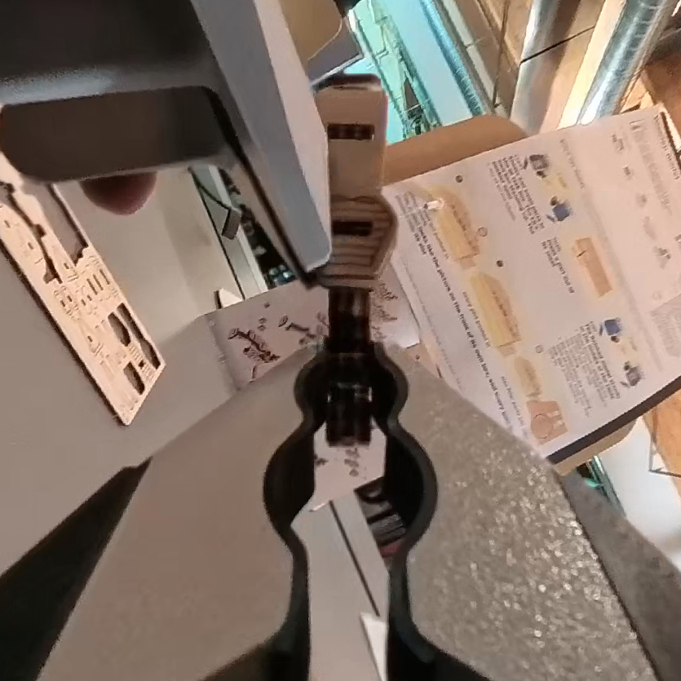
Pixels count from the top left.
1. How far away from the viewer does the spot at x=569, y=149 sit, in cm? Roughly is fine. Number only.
68
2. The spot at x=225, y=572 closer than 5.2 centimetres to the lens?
no
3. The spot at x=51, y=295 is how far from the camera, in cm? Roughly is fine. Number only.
31
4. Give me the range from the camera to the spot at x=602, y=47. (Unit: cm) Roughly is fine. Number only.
436
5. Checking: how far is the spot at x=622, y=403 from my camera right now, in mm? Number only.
629
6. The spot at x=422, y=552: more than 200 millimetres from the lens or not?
no
